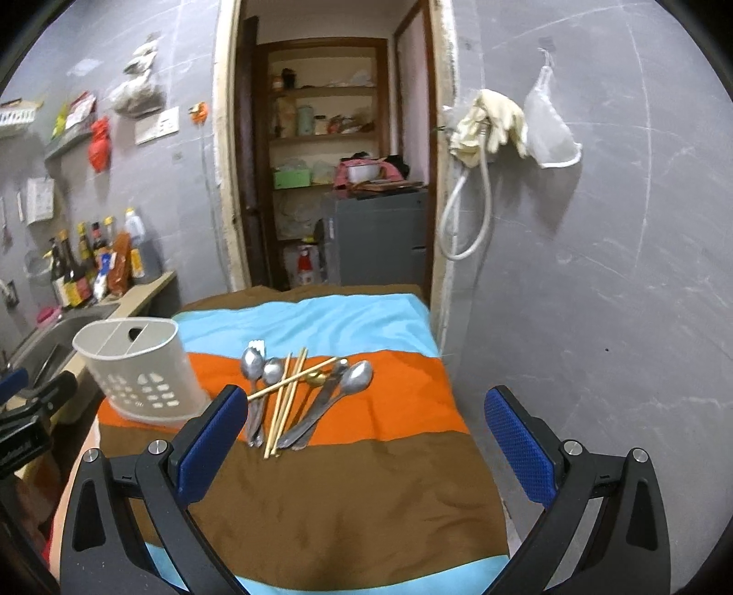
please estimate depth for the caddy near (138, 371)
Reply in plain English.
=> Somewhere near 8.6 inches.
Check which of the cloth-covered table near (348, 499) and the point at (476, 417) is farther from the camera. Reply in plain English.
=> Looks like the point at (476, 417).
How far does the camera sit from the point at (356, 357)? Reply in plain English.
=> That's 16.1 inches.
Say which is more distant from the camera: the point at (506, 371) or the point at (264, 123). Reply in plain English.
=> The point at (264, 123) is the farther one.
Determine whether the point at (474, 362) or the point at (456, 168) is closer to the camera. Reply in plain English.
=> The nearer one is the point at (456, 168).
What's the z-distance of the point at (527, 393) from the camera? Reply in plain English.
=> It's roughly 27.4 inches from the lens.
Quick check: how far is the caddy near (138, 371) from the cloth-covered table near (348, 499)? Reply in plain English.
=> I'd say 9.8 inches.
